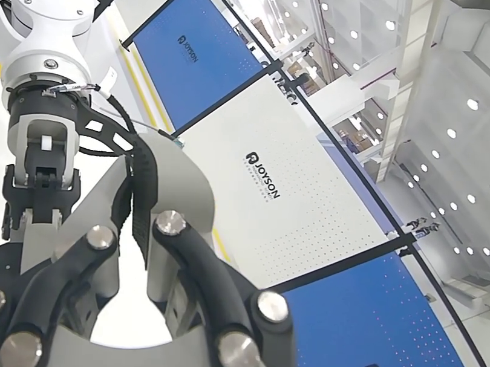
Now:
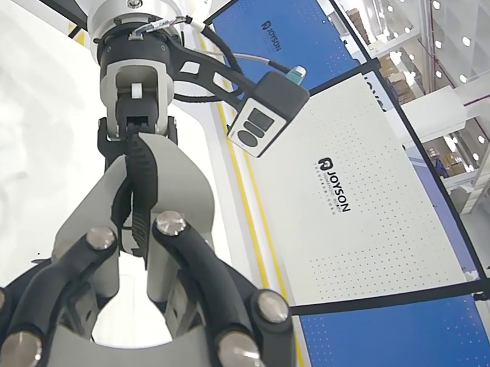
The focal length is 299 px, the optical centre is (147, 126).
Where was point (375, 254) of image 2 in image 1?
[308, 231]
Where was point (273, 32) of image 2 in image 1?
[189, 46]
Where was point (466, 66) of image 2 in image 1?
[357, 56]
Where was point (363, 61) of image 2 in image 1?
[268, 63]
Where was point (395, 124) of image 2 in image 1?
[303, 115]
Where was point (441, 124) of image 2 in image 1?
[345, 107]
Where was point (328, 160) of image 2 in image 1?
[254, 154]
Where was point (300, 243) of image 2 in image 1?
[244, 235]
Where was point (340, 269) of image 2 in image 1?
[281, 251]
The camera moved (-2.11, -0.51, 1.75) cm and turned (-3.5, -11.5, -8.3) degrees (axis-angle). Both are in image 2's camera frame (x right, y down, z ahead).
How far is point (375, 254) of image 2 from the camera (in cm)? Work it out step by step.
Same point in image 1: (308, 231)
Lens distortion: too large to triangulate
Depth ≈ 105.6 cm
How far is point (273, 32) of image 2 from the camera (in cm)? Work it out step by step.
Same point in image 1: (189, 46)
Lens distortion: small
Corrected for the turn = (189, 46) rotated by (3.5, 11.5, 8.3) degrees = (268, 33)
Shift in x = 268 - 273 = -5 px, too small to triangulate
Depth ≈ 155.5 cm
